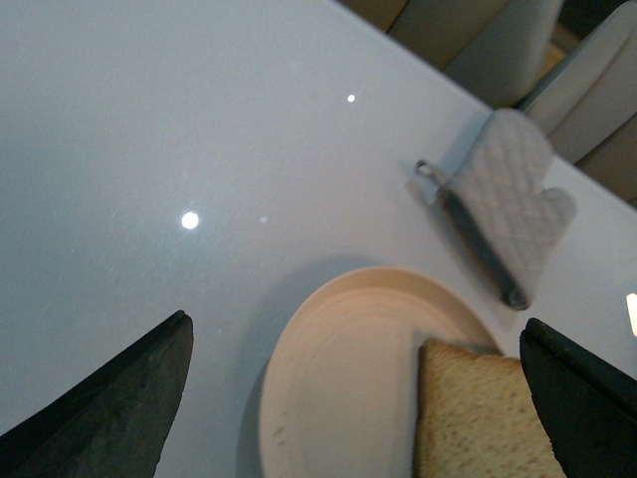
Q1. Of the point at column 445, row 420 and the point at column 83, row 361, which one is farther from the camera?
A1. The more distant is the point at column 445, row 420.

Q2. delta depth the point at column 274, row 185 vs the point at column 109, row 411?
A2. Around 28.0 cm deeper.

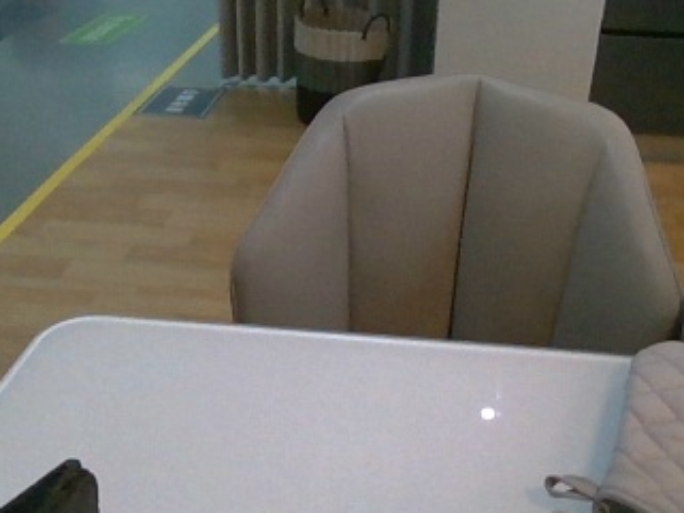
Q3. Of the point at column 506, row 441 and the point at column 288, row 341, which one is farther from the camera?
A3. The more distant is the point at column 288, row 341.

